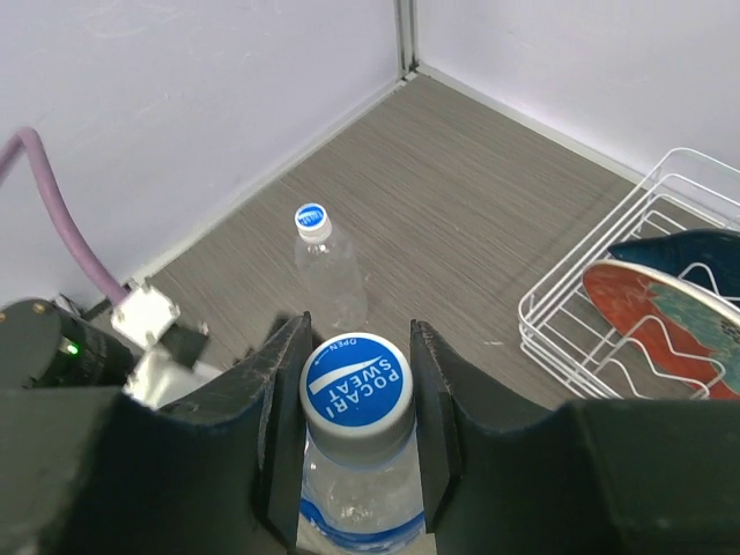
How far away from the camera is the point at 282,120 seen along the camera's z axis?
2.490 feet

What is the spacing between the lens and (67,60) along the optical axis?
50.2 cm

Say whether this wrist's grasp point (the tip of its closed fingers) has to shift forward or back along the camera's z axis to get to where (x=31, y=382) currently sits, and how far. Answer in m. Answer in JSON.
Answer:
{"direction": "forward", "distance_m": 0.048}

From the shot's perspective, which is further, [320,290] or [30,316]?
[320,290]

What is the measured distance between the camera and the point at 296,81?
0.73 m

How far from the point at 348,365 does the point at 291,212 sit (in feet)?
1.98

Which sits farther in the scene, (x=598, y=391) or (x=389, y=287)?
(x=389, y=287)

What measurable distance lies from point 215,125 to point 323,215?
371mm

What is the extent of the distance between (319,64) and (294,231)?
0.963 feet

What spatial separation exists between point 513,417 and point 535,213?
0.61 m

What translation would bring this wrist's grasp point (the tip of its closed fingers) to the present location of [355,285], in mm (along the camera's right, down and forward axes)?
(-15, -9, 356)

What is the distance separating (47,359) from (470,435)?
0.21 metres

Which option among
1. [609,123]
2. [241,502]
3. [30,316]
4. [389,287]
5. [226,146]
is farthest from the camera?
[226,146]

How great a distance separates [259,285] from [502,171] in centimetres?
39.6

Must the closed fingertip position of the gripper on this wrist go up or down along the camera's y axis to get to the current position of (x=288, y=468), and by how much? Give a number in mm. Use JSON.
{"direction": "down", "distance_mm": 23}

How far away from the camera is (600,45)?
1.924ft

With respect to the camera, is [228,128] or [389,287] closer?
[389,287]

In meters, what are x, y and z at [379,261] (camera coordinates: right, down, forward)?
(0.011, -0.021, 0.628)

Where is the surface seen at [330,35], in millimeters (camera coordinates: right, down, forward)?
(-67, -388, 722)

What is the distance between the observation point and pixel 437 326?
568mm

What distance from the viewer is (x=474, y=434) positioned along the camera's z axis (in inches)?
2.47

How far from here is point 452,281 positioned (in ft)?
1.96

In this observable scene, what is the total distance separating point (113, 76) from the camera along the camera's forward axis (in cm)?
54.4

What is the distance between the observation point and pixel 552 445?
4.2cm

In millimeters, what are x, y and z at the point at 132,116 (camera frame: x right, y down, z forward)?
(-312, -210, 586)

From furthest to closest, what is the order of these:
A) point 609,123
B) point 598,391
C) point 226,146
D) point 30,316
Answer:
point 226,146
point 609,123
point 598,391
point 30,316

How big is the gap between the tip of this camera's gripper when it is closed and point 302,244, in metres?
0.29
